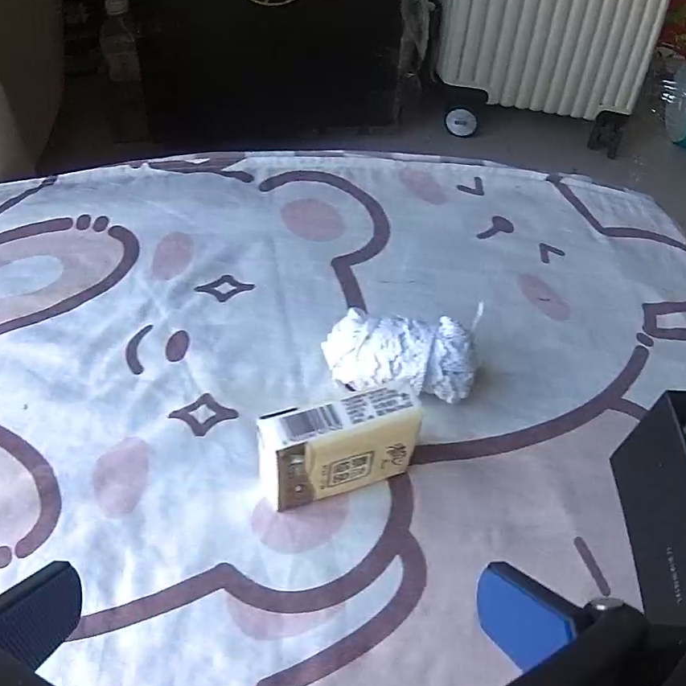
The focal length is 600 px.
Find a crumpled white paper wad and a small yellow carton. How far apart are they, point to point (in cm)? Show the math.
Crumpled white paper wad: pixel (402, 356), depth ≈ 30.8 cm
Small yellow carton: pixel (339, 458), depth ≈ 27.5 cm
Difference across the image ≈ 6.3 cm
Depth difference = 30.8 − 27.5 = 3.3 cm
Total distance = √(difference across the image² + depth difference²) = √(6.3² + 3.3²) = 7.1 cm
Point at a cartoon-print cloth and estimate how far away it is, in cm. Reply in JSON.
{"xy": [24, 356], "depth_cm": 35.8}
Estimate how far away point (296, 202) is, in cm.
43.4
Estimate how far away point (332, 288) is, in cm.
38.9
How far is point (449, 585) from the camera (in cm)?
28.0
